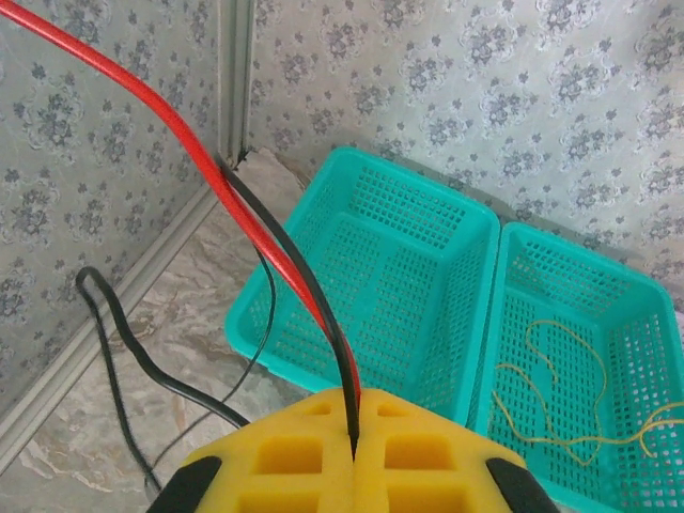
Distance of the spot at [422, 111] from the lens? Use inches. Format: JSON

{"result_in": 23.0}

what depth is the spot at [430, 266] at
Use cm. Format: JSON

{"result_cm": 65.2}

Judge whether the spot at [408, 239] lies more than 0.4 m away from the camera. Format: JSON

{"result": true}

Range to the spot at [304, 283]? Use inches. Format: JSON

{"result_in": 3.0}

